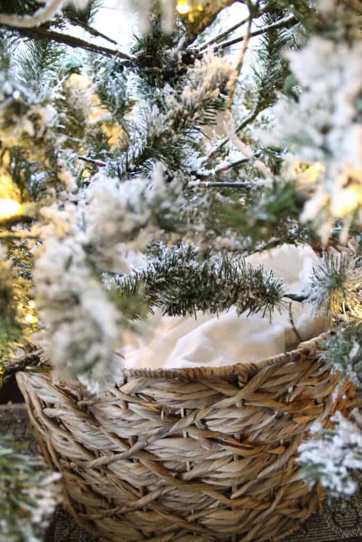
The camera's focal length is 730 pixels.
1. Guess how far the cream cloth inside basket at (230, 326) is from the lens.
41.0 inches
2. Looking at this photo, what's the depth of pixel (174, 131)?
29.7 inches
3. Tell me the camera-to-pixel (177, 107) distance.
29.3 inches
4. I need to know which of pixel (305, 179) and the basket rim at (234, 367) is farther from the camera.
the basket rim at (234, 367)
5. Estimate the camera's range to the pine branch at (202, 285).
35.9 inches
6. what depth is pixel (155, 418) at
35.8 inches
